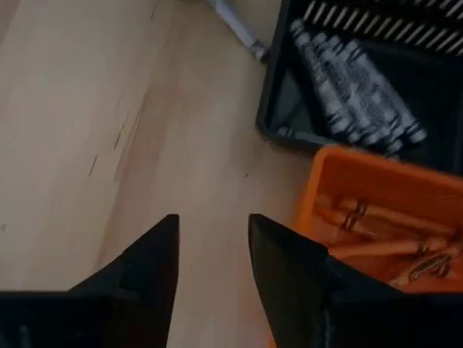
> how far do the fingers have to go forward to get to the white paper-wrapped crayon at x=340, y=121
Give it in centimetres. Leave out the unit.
9.9
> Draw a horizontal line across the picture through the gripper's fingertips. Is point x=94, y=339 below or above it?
below
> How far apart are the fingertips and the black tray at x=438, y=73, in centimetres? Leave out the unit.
20.7
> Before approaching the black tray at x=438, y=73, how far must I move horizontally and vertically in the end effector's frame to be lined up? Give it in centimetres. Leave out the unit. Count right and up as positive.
15.7, 4.9
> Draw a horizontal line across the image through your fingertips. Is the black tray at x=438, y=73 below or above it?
above
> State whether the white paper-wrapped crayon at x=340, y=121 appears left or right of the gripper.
right
